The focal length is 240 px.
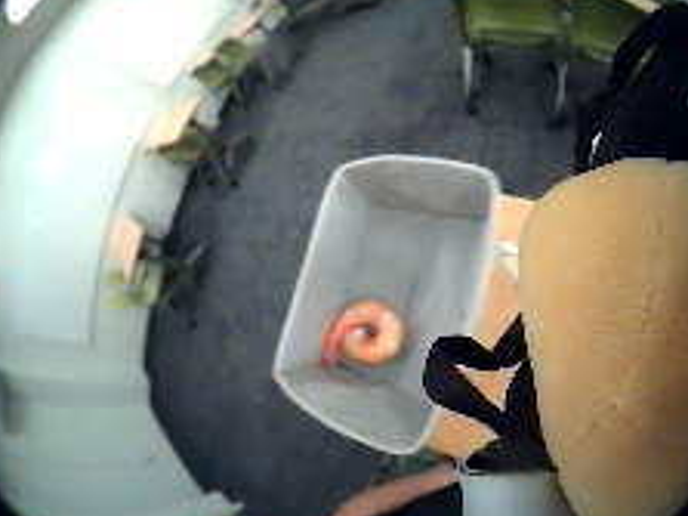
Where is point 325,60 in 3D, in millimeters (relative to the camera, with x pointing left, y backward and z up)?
(129, -1777, 1854)

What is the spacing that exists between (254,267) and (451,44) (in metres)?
2.20

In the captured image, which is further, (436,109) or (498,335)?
(436,109)

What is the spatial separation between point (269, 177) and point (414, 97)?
1.21 m

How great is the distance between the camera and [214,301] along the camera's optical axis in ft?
5.74

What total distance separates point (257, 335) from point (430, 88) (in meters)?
2.00

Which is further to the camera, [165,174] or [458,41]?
[165,174]

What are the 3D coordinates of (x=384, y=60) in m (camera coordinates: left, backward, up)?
(-0.364, -1.485, 1.532)

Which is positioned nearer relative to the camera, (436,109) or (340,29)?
(436,109)

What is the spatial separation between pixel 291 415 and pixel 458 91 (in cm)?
224.1

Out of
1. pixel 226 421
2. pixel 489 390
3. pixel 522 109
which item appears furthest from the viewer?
pixel 226 421

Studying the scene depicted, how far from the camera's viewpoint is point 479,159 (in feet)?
3.62

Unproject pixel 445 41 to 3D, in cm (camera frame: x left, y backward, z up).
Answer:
(-83.0, -127.1, 156.4)

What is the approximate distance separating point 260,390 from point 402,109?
2.06 metres

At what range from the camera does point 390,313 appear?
38.3cm

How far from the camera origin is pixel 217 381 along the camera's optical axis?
1.62 m

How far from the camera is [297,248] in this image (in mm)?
1494

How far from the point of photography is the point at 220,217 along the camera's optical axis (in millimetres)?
1908

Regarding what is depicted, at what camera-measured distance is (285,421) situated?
4.383 ft

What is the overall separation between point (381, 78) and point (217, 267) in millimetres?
1969

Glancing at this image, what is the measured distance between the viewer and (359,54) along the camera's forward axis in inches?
63.58

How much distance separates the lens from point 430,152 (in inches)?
48.26

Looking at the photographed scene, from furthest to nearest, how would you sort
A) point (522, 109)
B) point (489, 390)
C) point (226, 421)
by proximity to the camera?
point (226, 421), point (522, 109), point (489, 390)
